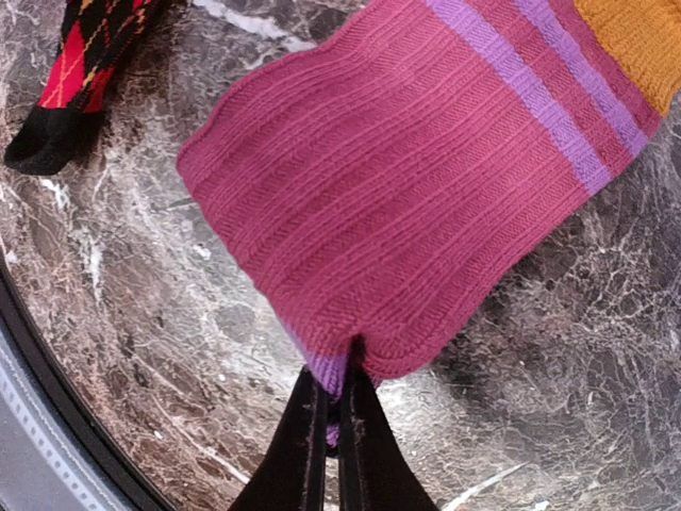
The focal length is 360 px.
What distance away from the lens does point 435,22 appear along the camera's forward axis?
83 millimetres

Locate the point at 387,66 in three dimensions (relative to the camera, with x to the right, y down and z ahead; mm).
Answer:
(15, -50, 87)

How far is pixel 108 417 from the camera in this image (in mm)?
168

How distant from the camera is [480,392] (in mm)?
113

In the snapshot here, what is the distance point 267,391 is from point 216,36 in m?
0.14

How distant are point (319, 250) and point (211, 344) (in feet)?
0.28

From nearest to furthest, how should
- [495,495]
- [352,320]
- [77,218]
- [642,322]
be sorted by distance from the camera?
[352,320]
[642,322]
[495,495]
[77,218]

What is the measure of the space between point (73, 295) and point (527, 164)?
202 millimetres

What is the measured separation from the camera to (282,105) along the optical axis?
80 mm

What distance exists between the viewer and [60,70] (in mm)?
129

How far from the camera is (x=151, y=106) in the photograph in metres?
0.12

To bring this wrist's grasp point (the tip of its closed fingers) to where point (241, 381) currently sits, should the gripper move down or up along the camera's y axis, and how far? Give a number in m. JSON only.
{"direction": "down", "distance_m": 0.020}

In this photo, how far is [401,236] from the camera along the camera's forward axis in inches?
3.03

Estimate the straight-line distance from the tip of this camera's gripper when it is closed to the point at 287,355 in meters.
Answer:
0.05

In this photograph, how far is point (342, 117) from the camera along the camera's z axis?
3.19 inches

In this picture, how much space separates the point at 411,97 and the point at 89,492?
315mm

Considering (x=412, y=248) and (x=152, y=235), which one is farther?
(x=152, y=235)

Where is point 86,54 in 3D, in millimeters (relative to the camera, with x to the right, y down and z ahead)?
(-112, -93, 124)

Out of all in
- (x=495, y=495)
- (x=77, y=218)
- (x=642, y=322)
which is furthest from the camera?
(x=77, y=218)

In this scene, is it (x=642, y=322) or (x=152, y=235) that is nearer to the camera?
(x=642, y=322)

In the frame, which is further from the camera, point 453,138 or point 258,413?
point 258,413

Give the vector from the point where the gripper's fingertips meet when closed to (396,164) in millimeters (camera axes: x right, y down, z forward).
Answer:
(14, -51, 0)

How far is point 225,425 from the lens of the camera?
0.14 m

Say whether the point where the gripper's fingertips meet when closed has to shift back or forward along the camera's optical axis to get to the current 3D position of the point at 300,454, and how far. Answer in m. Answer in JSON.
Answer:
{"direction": "back", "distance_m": 0.030}

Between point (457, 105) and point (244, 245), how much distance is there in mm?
63

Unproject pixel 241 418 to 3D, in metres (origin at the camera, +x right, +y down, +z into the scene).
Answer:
(-0.037, 0.068, 0.141)
